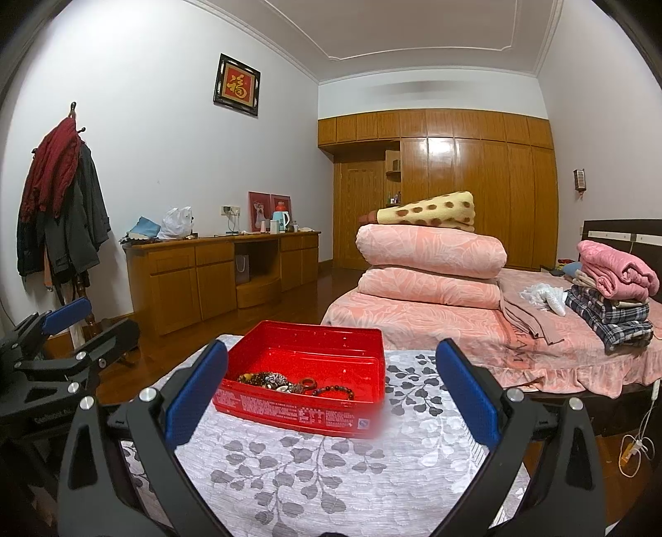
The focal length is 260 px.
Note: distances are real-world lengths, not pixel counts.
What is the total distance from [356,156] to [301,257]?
2229 millimetres

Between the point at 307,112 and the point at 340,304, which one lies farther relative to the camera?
the point at 307,112

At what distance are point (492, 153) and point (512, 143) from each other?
1.231 feet

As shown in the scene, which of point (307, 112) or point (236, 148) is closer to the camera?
point (236, 148)

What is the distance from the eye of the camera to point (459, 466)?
0.681 feet

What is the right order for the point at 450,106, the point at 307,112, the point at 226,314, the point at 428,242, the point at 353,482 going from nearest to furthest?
the point at 353,482 < the point at 428,242 < the point at 226,314 < the point at 450,106 < the point at 307,112

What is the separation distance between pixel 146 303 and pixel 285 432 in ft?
5.227

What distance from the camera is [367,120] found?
10.795 ft

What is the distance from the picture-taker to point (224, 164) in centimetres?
222.7

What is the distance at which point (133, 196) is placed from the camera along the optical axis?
142.6cm

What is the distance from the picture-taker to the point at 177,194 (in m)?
1.800

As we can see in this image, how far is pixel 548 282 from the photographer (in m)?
1.331

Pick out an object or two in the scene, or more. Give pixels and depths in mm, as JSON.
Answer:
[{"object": "bed", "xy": [476, 326], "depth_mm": 779}, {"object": "grey leaf-patterned cloth", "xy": [331, 467], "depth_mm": 232}]

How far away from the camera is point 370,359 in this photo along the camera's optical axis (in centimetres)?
49.0

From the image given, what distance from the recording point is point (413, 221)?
103.6 cm

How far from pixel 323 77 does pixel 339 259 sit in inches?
125.42

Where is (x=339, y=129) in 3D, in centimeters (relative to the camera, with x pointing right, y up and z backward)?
(11.5, 219.0, -350.1)

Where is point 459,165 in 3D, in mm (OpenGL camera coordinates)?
(1677, 1393, -2857)
